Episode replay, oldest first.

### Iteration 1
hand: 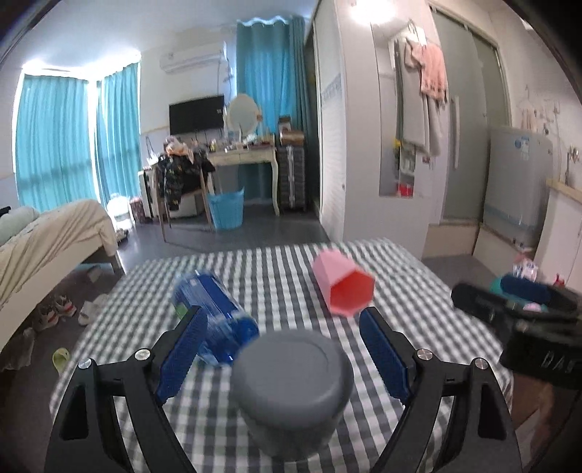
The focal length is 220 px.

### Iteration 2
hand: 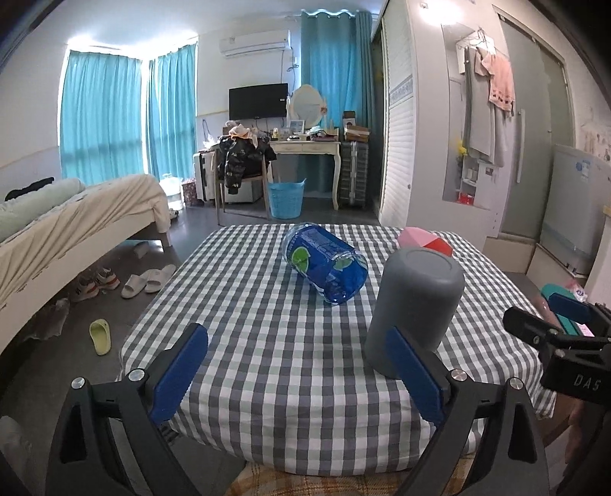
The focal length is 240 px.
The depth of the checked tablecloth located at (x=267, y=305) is 1 foot.
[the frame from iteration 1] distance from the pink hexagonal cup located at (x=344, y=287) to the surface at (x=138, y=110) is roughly 11 feet
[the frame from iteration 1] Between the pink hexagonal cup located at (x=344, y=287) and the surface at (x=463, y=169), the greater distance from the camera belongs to the surface at (x=463, y=169).
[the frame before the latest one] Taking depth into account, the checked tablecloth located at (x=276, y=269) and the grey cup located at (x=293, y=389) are 1 foot apart.
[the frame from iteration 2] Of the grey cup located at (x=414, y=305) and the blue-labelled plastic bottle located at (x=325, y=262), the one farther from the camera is the blue-labelled plastic bottle.
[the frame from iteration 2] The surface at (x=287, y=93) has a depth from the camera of 7 feet.
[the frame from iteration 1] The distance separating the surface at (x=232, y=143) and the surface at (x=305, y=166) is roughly 3 feet.
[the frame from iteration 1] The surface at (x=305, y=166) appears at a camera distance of 7 feet.
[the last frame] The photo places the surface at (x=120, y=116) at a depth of 7 feet.
